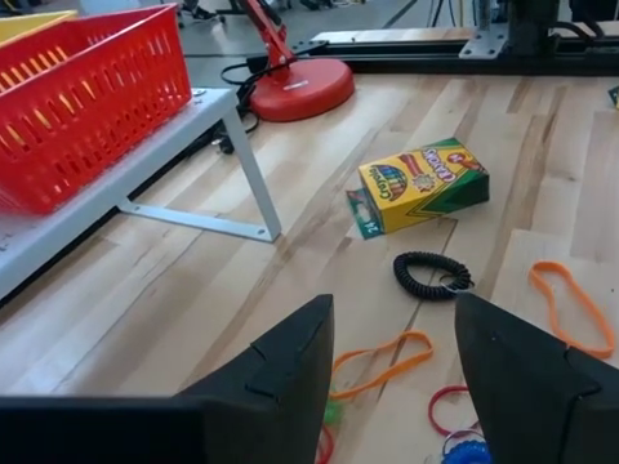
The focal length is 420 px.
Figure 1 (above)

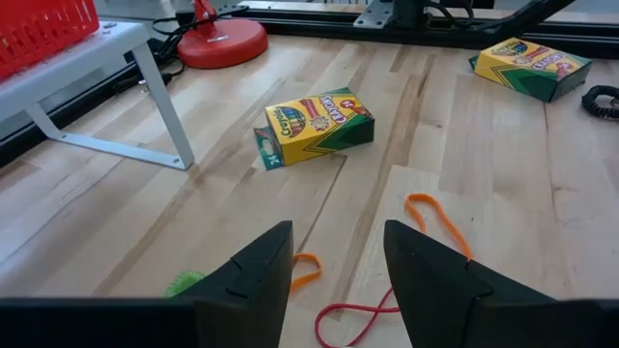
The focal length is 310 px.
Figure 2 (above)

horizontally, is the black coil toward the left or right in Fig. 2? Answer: Right
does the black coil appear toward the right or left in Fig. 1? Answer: Right
